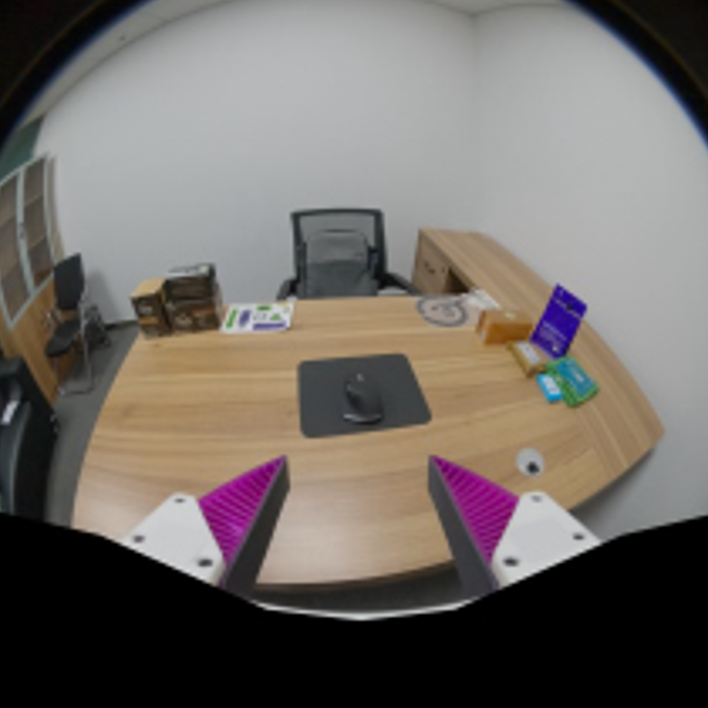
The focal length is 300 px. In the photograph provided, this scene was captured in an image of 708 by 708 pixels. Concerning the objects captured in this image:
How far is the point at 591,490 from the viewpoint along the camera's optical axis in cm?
40.7

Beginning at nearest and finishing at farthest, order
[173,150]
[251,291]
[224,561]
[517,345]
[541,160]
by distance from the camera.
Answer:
[224,561]
[517,345]
[541,160]
[173,150]
[251,291]

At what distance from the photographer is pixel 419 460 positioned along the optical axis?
49.5 cm

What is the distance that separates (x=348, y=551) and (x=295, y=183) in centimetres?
183.1

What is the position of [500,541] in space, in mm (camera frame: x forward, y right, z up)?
(74, 48, -62)

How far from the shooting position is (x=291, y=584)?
0.322m

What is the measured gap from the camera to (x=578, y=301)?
0.623 meters

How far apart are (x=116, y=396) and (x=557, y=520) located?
81.0cm

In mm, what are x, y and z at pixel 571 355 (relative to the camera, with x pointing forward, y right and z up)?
(744, 684, -6)

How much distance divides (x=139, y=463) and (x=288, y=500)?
1.024 ft

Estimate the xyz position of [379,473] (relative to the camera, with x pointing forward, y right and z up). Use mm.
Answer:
(473, 42, -203)

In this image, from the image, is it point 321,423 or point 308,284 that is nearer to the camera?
point 321,423

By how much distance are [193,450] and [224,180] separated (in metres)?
1.670

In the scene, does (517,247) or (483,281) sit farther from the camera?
(517,247)

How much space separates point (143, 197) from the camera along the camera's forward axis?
4.453 ft

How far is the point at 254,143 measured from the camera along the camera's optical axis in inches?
52.83

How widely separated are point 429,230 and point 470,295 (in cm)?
73.5

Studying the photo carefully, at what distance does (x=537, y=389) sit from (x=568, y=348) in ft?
0.681

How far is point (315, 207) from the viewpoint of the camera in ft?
5.549

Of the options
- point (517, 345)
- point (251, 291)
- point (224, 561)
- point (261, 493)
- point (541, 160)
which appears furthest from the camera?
point (251, 291)

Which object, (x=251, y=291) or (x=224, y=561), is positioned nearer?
(x=224, y=561)

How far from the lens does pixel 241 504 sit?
0.106 meters

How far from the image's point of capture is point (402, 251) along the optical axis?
77.57 inches
